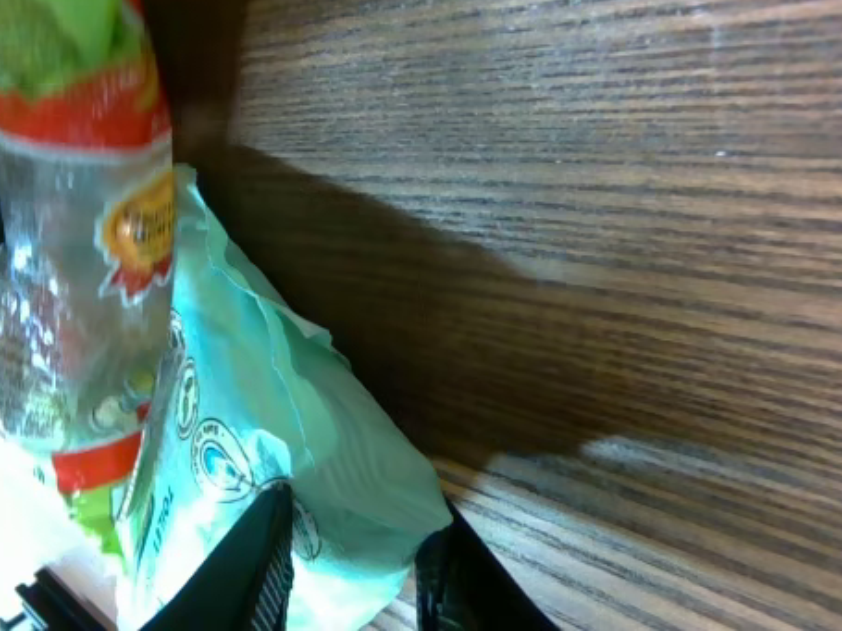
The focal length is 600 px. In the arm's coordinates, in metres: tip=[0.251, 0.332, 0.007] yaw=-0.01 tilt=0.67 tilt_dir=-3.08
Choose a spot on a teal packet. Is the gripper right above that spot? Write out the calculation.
Teal packet: at (274, 419)
Where the gripper would land: (351, 516)
Offset right in the picture: about -0.013 m
Offset up in the picture: about 0.015 m
Picture right, in the arm's axes = (cos(yaw), sin(yaw)) = (cos(-0.01), sin(-0.01)) = (1.000, -0.010)
Picture up, in the arm's axes = (-sin(yaw), cos(yaw)) = (0.010, 1.000)
Move = offset right * picture right + offset up * picture up = -0.013 * (1.000, -0.010) + 0.015 * (0.010, 1.000) = (-0.013, 0.015) m
Target = tip + move = (0.251, 0.332) + (-0.013, 0.015) = (0.238, 0.347) m
Length of the move = sqrt((-0.013)^2 + 0.015^2) = 0.01985 m
Lined up (within 0.02 m)? 0.01985 < 0.02, so yes
